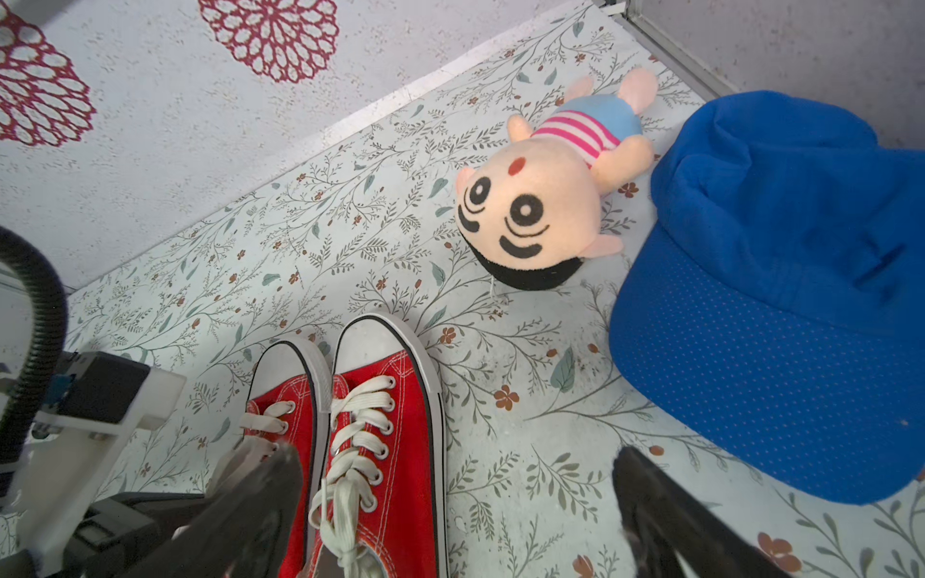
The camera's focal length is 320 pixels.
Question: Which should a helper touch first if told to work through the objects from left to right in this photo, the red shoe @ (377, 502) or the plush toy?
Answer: the red shoe

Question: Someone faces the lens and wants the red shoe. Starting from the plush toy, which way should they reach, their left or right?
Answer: right

